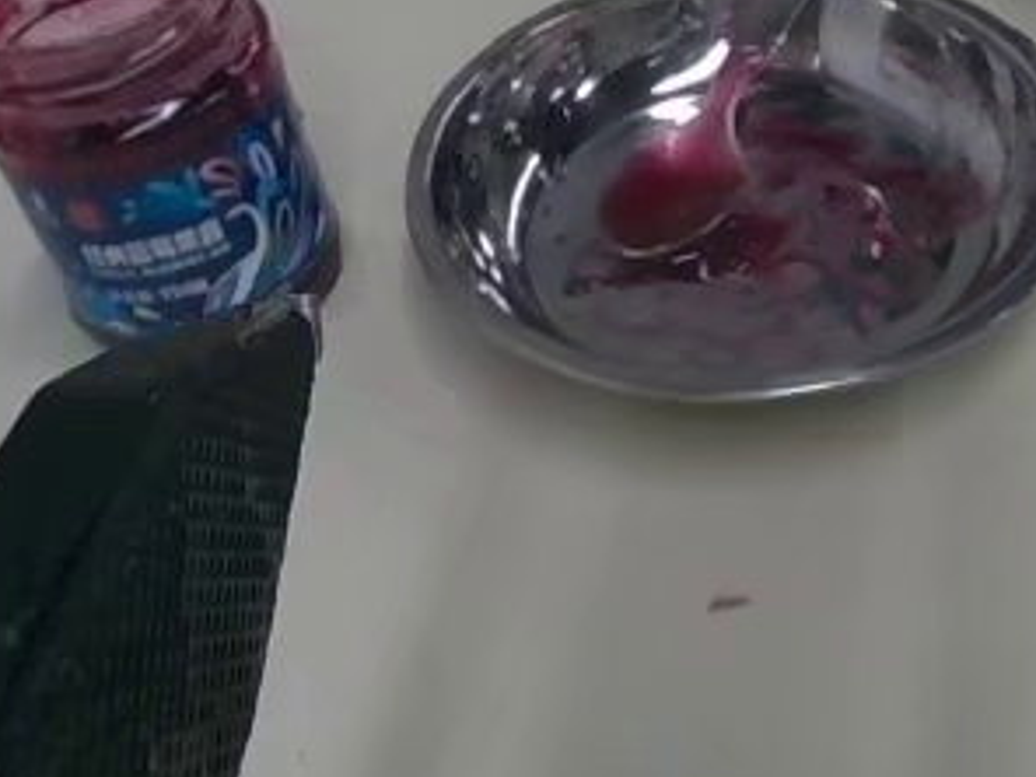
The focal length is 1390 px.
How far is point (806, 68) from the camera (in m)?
0.312
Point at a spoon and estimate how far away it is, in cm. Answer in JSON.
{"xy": [666, 194], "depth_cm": 29.9}
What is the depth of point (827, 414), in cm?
25.5
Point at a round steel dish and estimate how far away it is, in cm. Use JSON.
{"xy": [838, 288], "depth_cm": 27.6}
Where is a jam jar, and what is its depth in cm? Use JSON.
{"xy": [113, 54], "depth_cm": 23.6}
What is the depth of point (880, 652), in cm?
21.9
